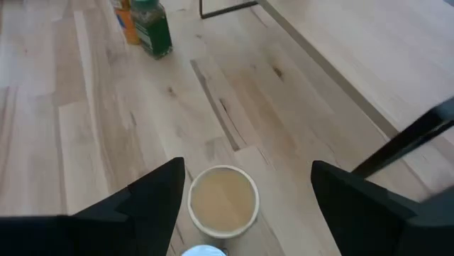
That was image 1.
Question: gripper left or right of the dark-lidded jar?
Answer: right

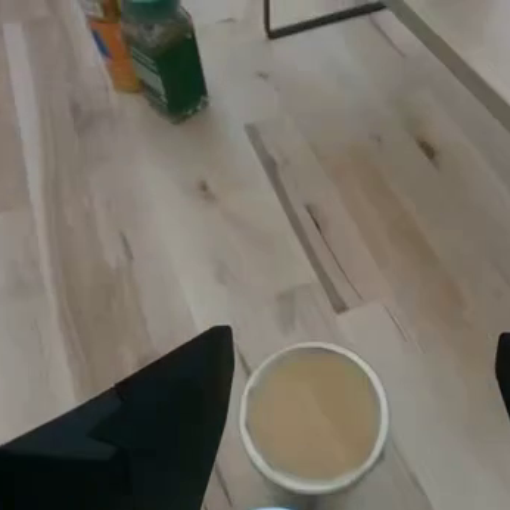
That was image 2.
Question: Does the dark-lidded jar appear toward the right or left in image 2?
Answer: left

